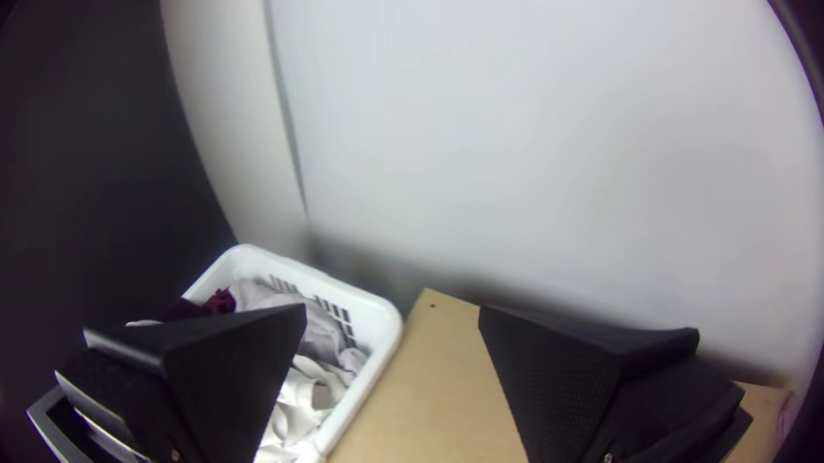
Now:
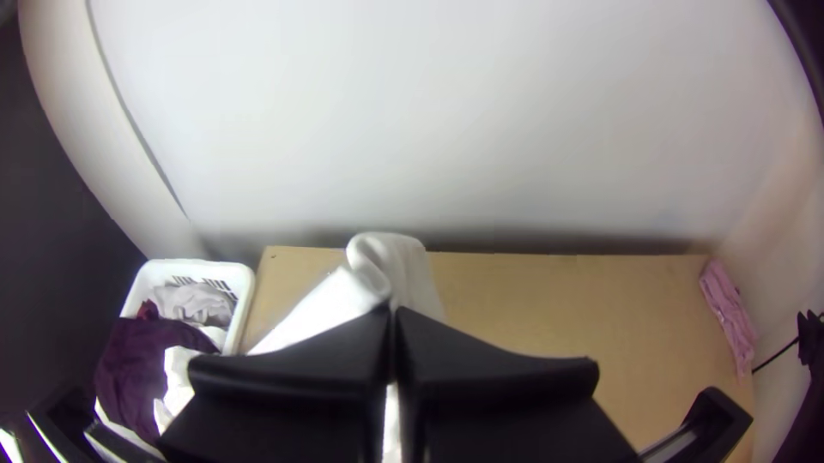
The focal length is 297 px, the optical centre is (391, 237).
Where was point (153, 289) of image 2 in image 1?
[238, 280]
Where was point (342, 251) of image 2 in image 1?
hidden
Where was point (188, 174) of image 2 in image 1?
[330, 162]
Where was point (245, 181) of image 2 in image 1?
[407, 196]
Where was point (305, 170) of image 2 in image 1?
[498, 210]
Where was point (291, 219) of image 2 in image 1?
[444, 260]
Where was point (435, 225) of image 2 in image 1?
[602, 316]
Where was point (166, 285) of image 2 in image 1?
[258, 282]
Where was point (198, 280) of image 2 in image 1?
[307, 295]
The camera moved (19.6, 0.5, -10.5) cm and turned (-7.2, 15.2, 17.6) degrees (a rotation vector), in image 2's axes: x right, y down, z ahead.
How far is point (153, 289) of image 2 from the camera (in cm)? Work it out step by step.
Same point in image 1: (238, 280)
Lens distortion: too large to triangulate
Depth ≈ 56.8 cm
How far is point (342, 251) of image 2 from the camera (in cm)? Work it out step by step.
Same point in image 1: hidden, so can't triangulate
Depth ≈ 55.9 cm
